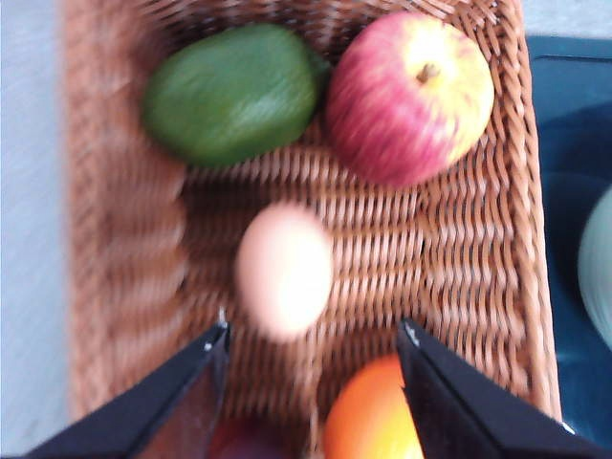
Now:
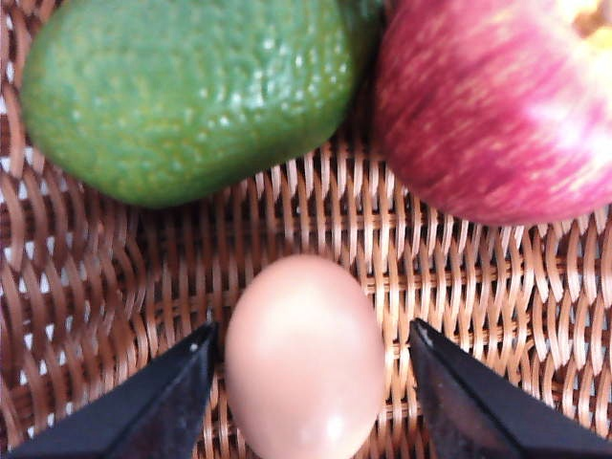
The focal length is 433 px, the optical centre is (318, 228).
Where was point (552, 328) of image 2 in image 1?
[434, 266]
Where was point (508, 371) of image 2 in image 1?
[411, 295]
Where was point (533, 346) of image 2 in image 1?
[425, 279]
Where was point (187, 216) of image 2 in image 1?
[211, 185]
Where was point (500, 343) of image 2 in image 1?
[405, 276]
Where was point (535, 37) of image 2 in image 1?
[394, 79]
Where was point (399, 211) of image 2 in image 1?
[341, 189]
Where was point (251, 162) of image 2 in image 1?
[263, 140]
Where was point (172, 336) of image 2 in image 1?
[197, 261]
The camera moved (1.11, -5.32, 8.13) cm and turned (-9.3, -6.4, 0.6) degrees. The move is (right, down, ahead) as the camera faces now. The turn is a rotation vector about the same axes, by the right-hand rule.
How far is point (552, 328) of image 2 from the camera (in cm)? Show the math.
In image 1: (434, 266)
Lens distortion: small
With the camera's turn undone = (434, 266) rotated by (9.3, 6.4, -0.6) degrees = (488, 194)
Shift in y = 194 − 328 = -134 px
Pixels from centre = 194 − 228 = -34 px
Depth = (focal length × move down − pixels from centre × move ahead) / shift = (433 × (-5.32) − (-34) × 8.13) / (-134) = (-2303.56 − (-276.42)) / (-134) = -2027.14 / (-134) = 15.1 cm
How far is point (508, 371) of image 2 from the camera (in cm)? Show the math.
In image 1: (411, 295)
Lens distortion: small
With the camera's turn undone = (411, 295) rotated by (9.3, 6.4, -0.6) degrees = (462, 224)
Shift in y = 224 − 371 = -147 px
Pixels from centre = 224 − 228 = -4 px
Depth = (focal length × move down − pixels from centre × move ahead) / shift = (433 × (-5.32) − (-4) × 8.13) / (-147) = (-2303.56 − (-32.52)) / (-147) = -2271.04 / (-147) = 15.4 cm
